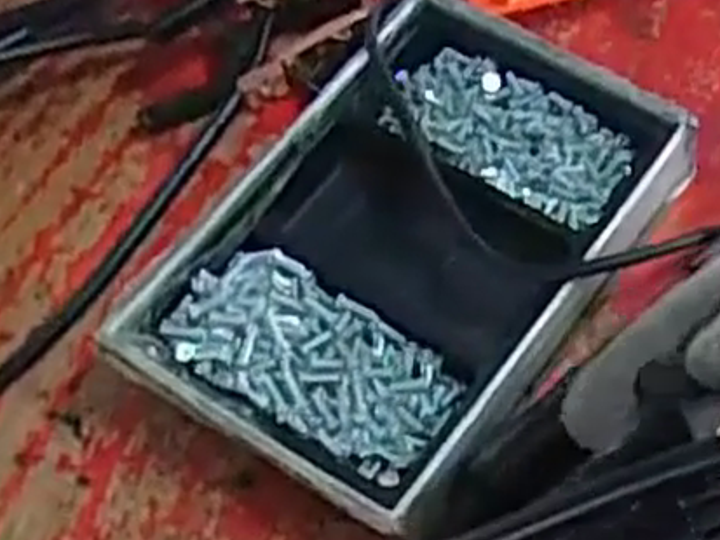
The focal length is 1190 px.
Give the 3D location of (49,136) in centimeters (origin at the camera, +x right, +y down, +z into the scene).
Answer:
(-14.4, -6.4, 63.2)

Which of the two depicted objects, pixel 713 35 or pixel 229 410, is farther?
pixel 713 35

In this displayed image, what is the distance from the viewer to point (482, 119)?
563mm

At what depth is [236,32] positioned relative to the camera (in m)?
0.623

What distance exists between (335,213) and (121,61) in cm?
16.5

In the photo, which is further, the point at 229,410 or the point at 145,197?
the point at 145,197

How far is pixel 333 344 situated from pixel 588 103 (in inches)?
6.36

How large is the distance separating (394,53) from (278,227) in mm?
111

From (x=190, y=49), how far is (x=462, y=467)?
269 mm

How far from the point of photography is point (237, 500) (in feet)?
1.701

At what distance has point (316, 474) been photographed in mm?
474

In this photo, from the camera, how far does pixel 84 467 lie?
21.17 inches

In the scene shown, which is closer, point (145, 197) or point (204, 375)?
point (204, 375)

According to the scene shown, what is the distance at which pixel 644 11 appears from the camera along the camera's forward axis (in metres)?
0.610

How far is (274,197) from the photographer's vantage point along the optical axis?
0.547 metres

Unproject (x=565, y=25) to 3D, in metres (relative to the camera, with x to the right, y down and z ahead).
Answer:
(0.105, -0.126, 0.605)

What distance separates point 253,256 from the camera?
0.532 m

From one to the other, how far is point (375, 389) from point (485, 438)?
2.11 inches

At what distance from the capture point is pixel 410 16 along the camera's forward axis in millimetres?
580

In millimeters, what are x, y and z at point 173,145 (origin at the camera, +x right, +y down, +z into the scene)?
(-85, -60, 613)

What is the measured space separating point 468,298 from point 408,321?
27mm
